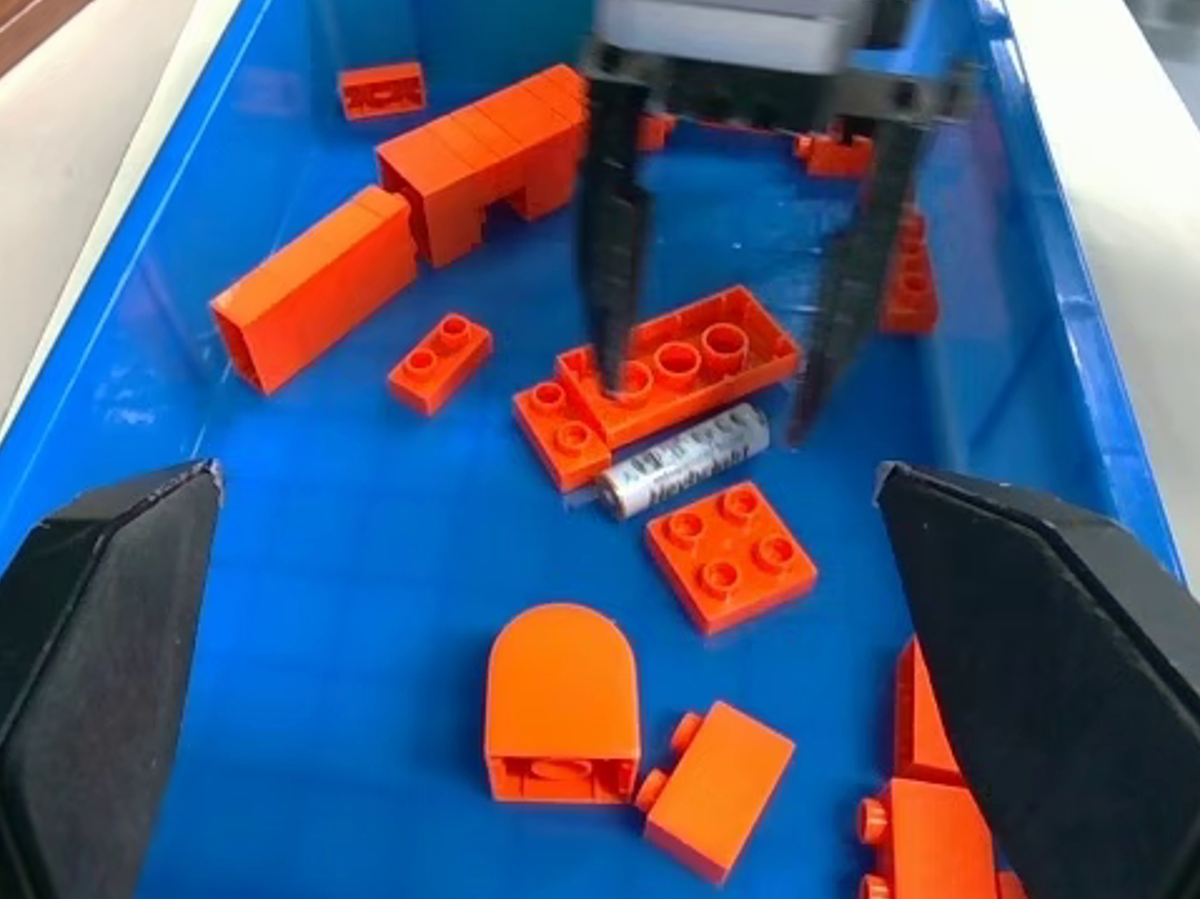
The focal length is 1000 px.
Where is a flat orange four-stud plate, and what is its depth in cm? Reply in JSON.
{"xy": [732, 557], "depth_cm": 22.3}
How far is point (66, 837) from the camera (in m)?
0.065
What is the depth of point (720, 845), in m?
0.183
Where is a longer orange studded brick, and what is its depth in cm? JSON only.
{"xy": [667, 376], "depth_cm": 24.8}
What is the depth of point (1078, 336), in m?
0.195
